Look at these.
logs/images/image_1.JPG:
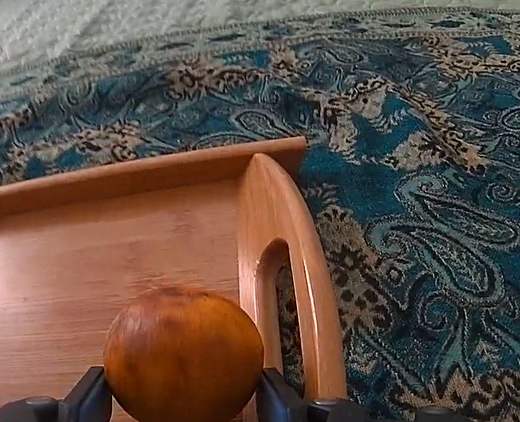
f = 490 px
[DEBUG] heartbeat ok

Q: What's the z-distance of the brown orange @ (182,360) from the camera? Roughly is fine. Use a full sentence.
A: The distance between the lens and the brown orange @ (182,360) is 5 in.
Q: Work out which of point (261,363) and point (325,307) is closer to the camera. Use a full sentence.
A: Of point (261,363) and point (325,307), the camera is closer to point (261,363).
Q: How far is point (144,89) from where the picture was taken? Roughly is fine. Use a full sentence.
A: Looking through the camera, point (144,89) is about 15 in away.
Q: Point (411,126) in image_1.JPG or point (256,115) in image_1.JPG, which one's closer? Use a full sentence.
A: Checking point (256,115) in image_1.JPG against point (411,126) in image_1.JPG, the one with less depth is point (411,126) in image_1.JPG.
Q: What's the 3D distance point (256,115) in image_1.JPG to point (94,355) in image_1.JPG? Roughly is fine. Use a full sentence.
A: In the real scene, point (256,115) in image_1.JPG and point (94,355) in image_1.JPG are separated by 8 in, point to point.
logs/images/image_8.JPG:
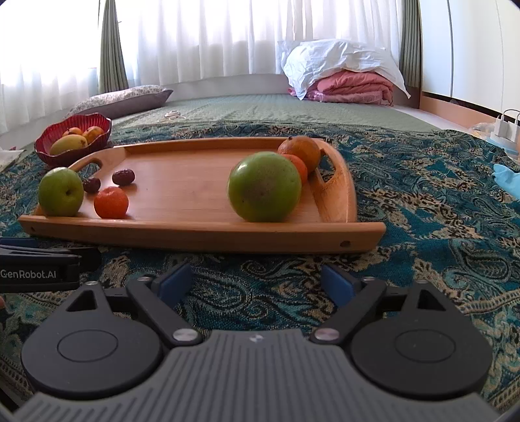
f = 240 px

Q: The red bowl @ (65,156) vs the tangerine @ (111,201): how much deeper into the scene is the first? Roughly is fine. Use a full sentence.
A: The front-to-back separation from the tangerine @ (111,201) back to the red bowl @ (65,156) is 8 in.
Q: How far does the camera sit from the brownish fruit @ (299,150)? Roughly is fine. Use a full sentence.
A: Along the camera's viewing axis, the brownish fruit @ (299,150) is 10 in out.
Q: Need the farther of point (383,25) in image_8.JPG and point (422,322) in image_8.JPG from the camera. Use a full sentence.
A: Measured from the camera, the farther of point (383,25) in image_8.JPG and point (422,322) in image_8.JPG is point (383,25) in image_8.JPG.
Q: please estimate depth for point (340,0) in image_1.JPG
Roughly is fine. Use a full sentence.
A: Point (340,0) in image_1.JPG is at a depth of 22 in.
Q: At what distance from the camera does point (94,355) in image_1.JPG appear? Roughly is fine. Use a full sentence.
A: The photo places point (94,355) in image_1.JPG at a depth of 8 in.
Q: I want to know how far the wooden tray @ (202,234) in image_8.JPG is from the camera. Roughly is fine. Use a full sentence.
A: The camera sees the wooden tray @ (202,234) in image_8.JPG at a depth of 7 in.
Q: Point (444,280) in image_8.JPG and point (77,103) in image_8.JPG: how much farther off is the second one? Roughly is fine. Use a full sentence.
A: Seen from the camera, point (77,103) in image_8.JPG lies further off than point (444,280) in image_8.JPG by about 36 in.
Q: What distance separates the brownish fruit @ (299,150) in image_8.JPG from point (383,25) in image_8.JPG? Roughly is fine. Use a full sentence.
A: The segment joining the brownish fruit @ (299,150) in image_8.JPG and point (383,25) in image_8.JPG has a length of 70 in.
